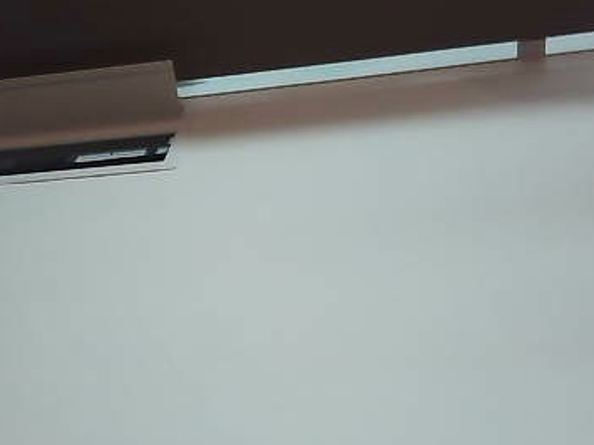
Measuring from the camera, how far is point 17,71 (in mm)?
739

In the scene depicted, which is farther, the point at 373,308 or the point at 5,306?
the point at 5,306

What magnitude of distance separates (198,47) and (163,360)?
15.56 inches

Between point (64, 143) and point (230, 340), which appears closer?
point (230, 340)

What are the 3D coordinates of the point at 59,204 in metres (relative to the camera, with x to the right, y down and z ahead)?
(-0.191, -0.014, 0.599)

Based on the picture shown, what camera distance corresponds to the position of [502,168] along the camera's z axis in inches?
22.18

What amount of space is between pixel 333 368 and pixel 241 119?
1.200 feet

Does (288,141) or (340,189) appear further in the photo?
(288,141)

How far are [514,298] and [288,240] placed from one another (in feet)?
0.495

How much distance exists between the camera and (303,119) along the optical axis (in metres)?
0.688

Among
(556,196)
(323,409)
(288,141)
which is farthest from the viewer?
(288,141)

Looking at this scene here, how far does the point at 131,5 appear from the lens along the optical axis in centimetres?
70.1

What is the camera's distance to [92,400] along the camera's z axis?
39.3 centimetres

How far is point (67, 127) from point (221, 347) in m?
0.387

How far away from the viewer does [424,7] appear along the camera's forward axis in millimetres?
709

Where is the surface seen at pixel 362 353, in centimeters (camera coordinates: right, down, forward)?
(3.4, 6.9, 40.5)

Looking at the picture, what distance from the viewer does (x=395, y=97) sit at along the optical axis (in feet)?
2.323

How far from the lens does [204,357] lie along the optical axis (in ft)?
1.363

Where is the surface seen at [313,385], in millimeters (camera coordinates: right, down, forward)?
(8, 82, 387)

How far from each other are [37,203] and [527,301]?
38.5 cm

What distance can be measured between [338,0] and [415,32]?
79 mm

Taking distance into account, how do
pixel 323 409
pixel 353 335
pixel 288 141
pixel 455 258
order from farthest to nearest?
pixel 288 141
pixel 455 258
pixel 353 335
pixel 323 409

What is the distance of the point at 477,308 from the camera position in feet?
1.401
